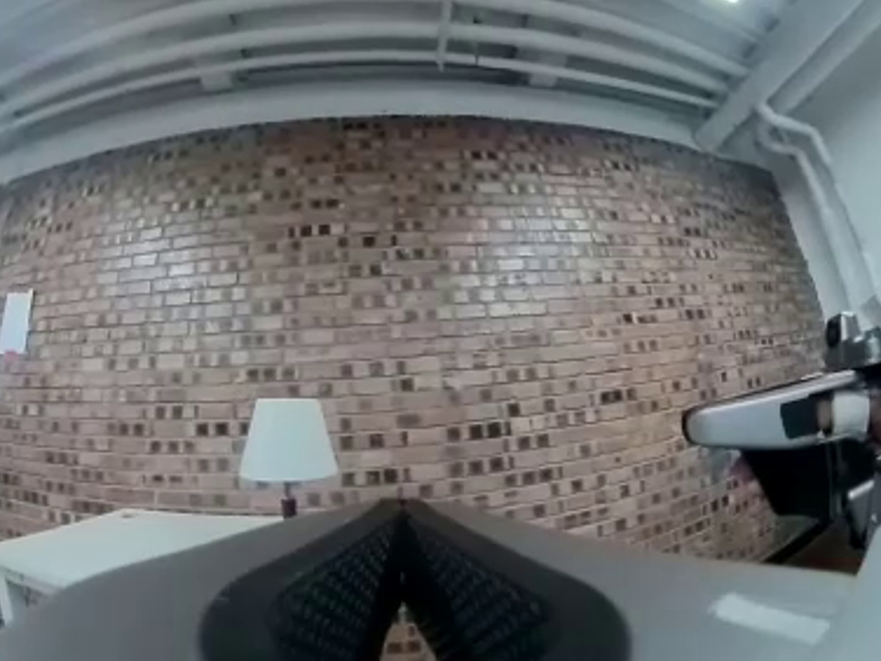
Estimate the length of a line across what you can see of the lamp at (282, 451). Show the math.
True size ~ 19.6 cm
Edges: (255, 479), (321, 413)
Size in pixels = sqrt((321 - 255)**2 + (479 - 413)**2) = 93 px
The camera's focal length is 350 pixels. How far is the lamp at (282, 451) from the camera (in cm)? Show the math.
Depth = focal length * true size / size in pixels = 350 * 19.6 / 93 = 73.8 cm
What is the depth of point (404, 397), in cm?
119.2
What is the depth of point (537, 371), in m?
1.242
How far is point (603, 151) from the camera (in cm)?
156.1
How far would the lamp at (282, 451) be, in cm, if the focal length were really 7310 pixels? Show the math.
Depth = focal length * true size / size in pixels = 7310 * 19.6 / 93 = 1540.6 cm
